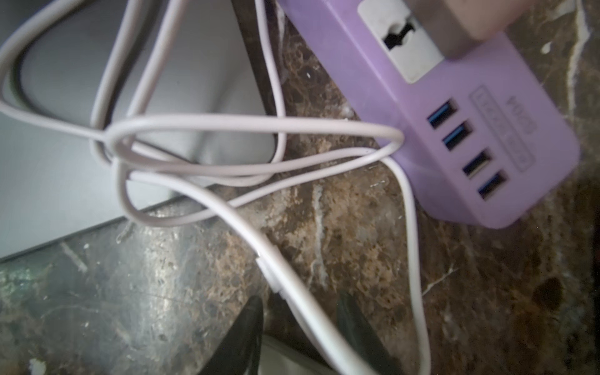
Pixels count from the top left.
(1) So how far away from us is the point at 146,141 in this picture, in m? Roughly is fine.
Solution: 0.09 metres
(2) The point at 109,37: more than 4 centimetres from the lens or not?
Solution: yes
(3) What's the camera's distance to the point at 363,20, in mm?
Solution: 77 millimetres
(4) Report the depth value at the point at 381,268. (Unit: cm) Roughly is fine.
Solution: 11 centimetres
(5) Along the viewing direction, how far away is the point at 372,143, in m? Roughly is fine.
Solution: 0.11 metres
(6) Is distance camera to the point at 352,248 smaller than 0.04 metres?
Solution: no
